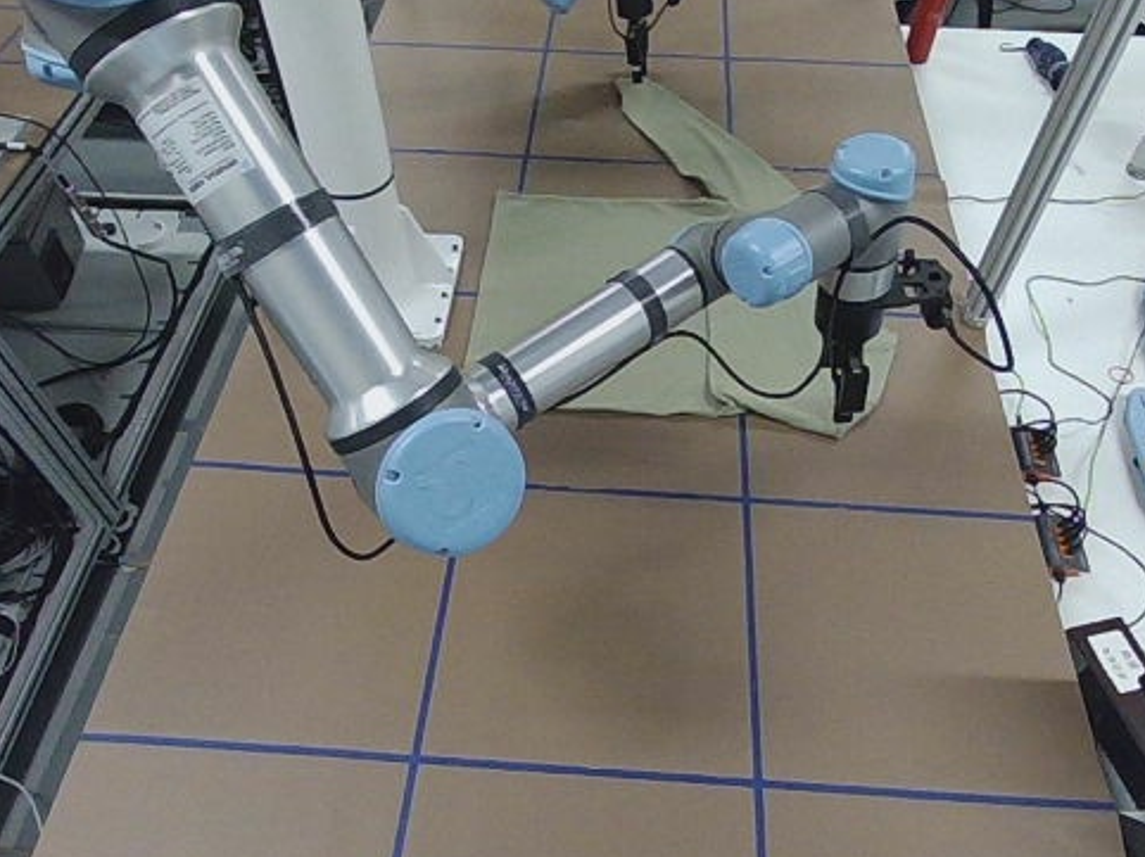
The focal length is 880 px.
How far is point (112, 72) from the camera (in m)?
0.546
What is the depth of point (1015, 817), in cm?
98.6
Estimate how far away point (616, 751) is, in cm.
103.1
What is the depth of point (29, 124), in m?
1.804
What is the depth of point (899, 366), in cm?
138.9
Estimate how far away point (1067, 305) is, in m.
1.633
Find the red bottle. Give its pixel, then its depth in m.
(932, 8), 2.009 m
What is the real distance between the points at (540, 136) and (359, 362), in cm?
130.4
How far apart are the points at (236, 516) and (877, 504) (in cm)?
89.8
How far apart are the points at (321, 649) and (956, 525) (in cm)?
86.8
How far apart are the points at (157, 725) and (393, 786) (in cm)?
29.9
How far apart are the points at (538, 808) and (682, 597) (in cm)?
33.0
